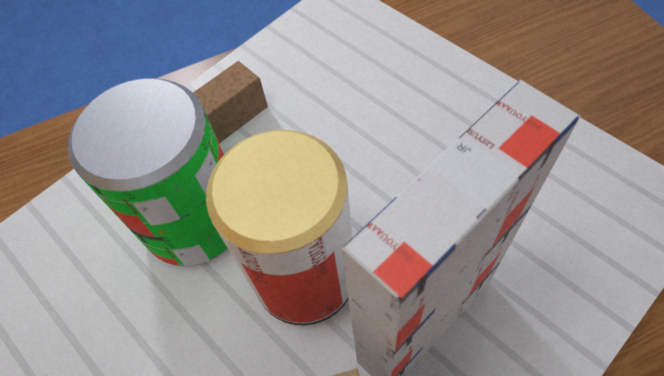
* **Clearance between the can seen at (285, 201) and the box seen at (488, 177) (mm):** 29
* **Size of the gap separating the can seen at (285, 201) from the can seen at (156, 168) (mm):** 22
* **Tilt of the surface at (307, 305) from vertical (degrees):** 0
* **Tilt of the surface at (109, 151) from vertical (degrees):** 90
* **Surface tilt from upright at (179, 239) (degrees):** 0
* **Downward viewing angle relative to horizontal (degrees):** 59
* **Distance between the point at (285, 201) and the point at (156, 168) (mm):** 75
